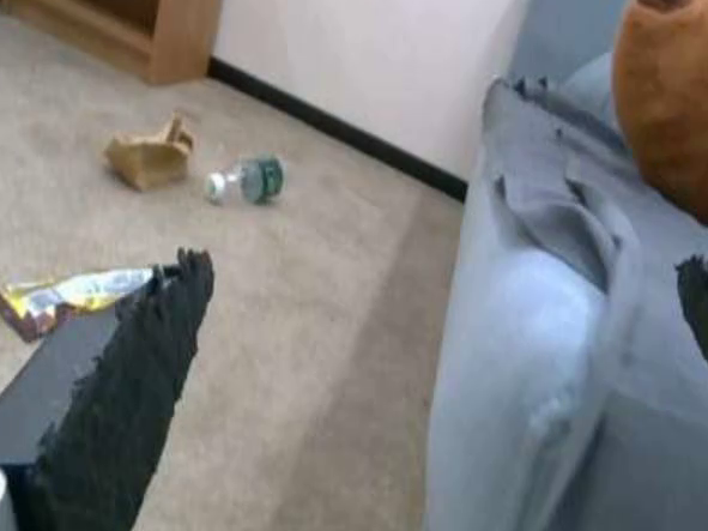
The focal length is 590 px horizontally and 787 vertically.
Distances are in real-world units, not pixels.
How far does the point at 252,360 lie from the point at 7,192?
39.7cm

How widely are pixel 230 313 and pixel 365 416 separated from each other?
0.692 feet

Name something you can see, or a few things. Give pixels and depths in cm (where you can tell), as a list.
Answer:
- tan paper scrap (149, 156): 99.0 cm
- small green-capped bottle (243, 181): 108.5 cm
- gold snack-bar wrapper (68, 296)

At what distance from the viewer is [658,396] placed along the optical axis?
177 mm

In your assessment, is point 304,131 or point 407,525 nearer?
point 407,525

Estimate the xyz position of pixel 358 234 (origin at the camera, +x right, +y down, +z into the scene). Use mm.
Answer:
(13, -48, 1192)

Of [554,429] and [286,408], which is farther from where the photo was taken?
[286,408]

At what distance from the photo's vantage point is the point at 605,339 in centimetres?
18.9

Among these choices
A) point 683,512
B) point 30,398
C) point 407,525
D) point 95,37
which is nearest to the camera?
point 30,398

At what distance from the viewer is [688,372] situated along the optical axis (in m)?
0.18

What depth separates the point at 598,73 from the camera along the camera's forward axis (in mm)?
1202

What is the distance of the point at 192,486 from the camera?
1.768 feet

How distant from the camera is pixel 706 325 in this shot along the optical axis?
0.11 metres

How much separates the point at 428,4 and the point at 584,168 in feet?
4.18

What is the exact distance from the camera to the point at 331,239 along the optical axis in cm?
112.4

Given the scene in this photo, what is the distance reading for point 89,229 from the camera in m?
0.83

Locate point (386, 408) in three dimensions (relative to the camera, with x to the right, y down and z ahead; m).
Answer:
(0.043, 0.137, 0.746)

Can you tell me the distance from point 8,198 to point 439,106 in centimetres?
113.7
